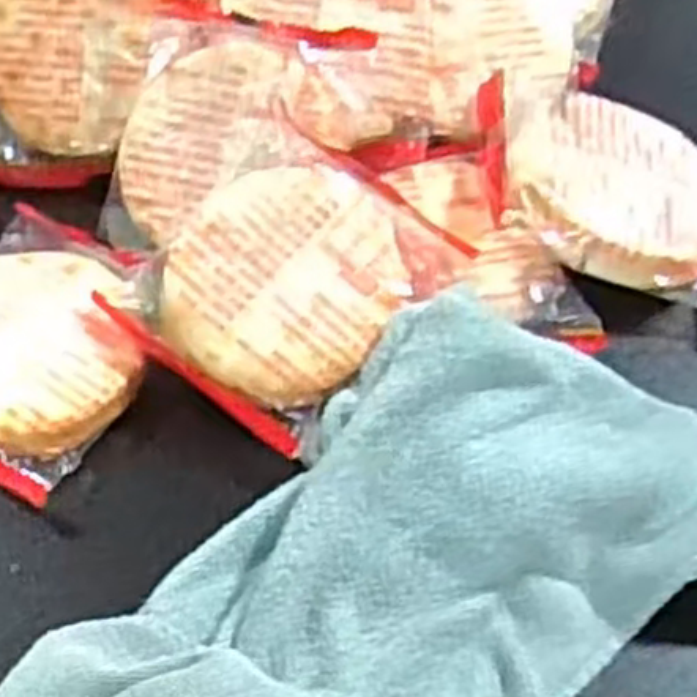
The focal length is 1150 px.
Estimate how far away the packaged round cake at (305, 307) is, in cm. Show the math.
Endpoints: (464, 150), (227, 416)
Real size ≈ 12.0 cm
Size in pixels = √((464 − 227)² + (416 − 150)²) = 356 px
Distance = focal length × real size / size in pixels = 1150 × 12.0 / 356 = 38.8 cm
